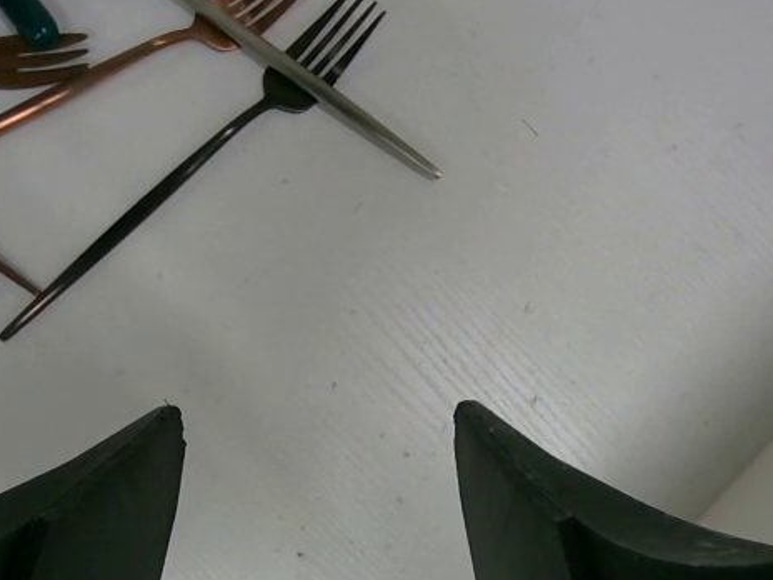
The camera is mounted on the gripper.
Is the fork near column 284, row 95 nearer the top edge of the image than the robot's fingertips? yes
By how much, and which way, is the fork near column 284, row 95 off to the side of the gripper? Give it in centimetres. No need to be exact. left: 2 centimetres
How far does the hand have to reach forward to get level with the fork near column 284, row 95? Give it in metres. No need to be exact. 0.19 metres
